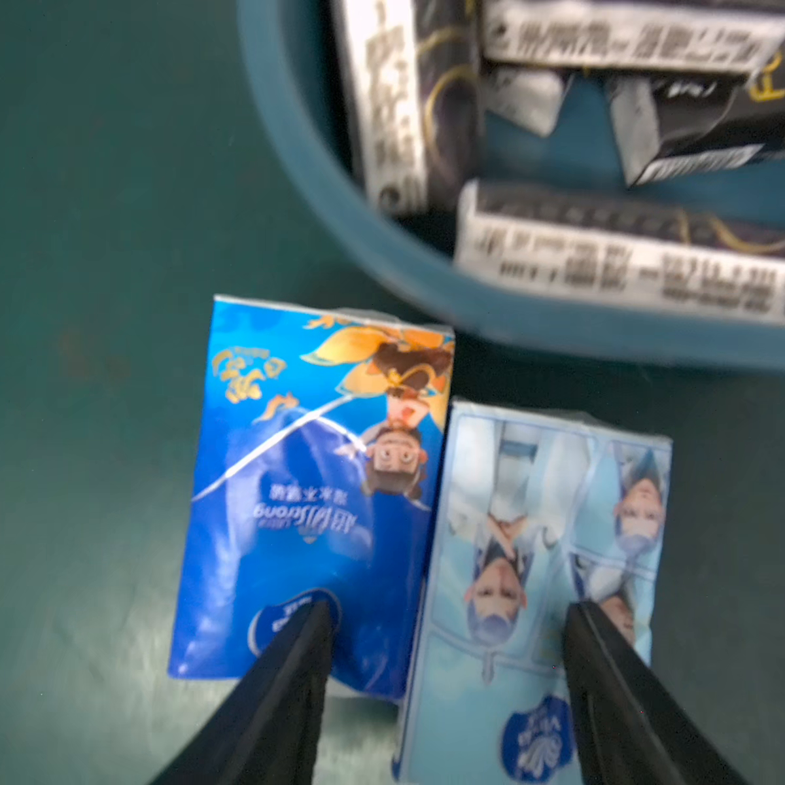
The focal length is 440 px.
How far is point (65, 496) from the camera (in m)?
0.118
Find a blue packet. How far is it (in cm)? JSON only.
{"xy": [326, 385], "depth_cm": 8.7}
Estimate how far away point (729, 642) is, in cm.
11.2
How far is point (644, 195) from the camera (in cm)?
12.4
